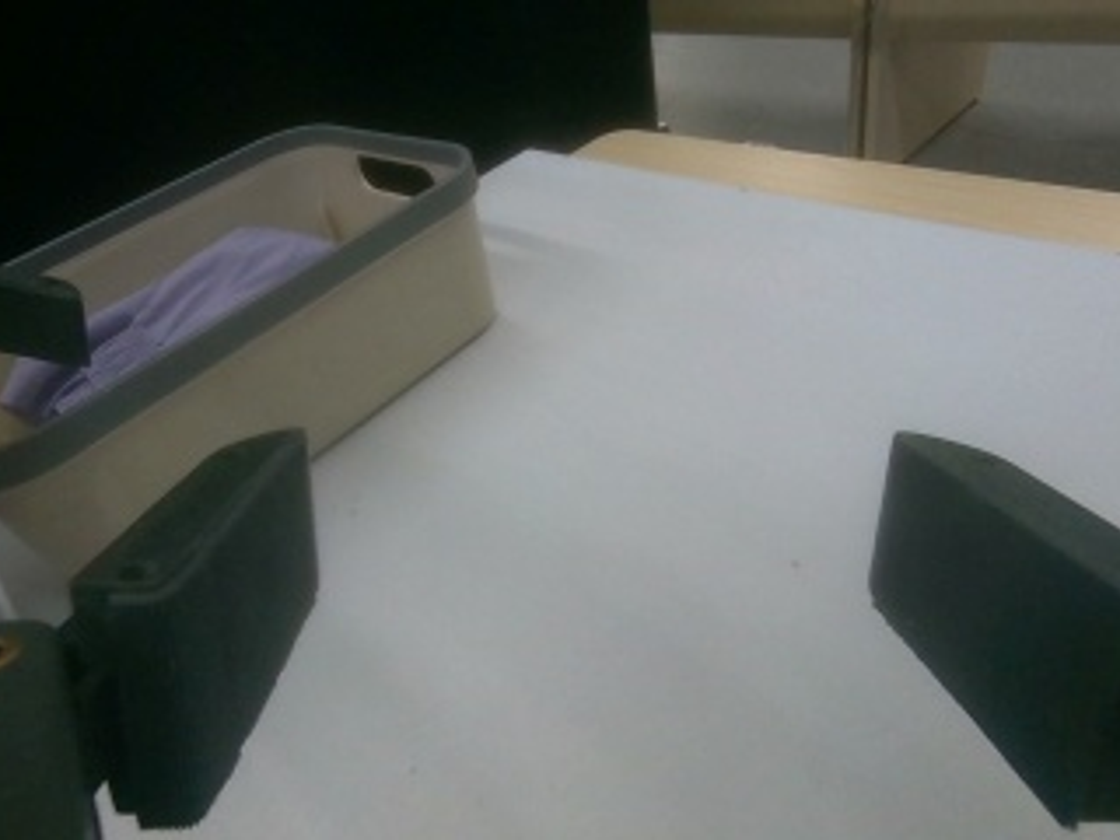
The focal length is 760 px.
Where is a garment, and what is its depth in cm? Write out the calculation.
Position in the image: (260, 257)
Edge pixels: (7, 406), (296, 235)
Span in the image = √((296 − 7)² + (406 − 235)²) = 336 px
Physical span ≈ 18.6 cm
Depth = focal length × physical span ÷ span in the image = 760 × 18.6 ÷ 336 = 42.1 cm
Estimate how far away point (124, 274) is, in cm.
44.3
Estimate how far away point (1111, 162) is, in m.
1.617
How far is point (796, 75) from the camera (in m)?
2.349
